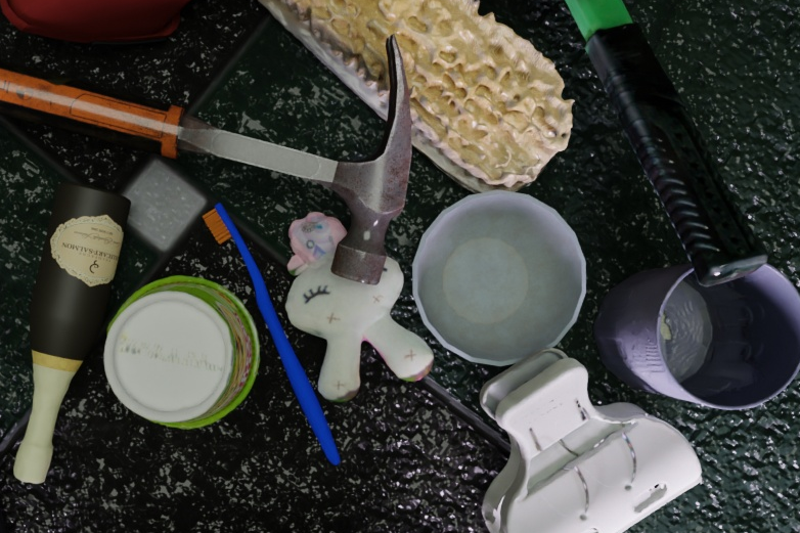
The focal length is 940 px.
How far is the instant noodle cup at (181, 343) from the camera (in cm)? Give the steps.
Endpoints: (104, 352), (260, 352)
Actual span ≈ 9.2 cm
Span in pixels = 260 - 104 = 156 px
Distance = focal length * actual span / span in pixels = 940 * 9.2 / 156 = 55.4 cm
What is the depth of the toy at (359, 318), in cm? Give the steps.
Endpoints: (293, 221), (357, 393)
Actual span ≈ 11.5 cm
Span in pixels = sqrt((357 - 293)^2 + (393 - 221)^2) = 184 px
Distance = focal length * actual span / span in pixels = 940 * 11.5 / 184 = 58.8 cm
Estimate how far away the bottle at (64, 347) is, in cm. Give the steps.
Endpoints: (98, 190), (28, 484)
Actual span ≈ 18.7 cm
Span in pixels = sqrt((98 - 28)^2 + (484 - 190)^2) = 302 px
Distance = focal length * actual span / span in pixels = 940 * 18.7 / 302 = 58.2 cm
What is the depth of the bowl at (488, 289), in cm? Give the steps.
Endpoints: (412, 278), (586, 278)
Actual span ≈ 10.9 cm
Span in pixels = 586 - 412 = 174 px
Distance = focal length * actual span / span in pixels = 940 * 10.9 / 174 = 58.9 cm
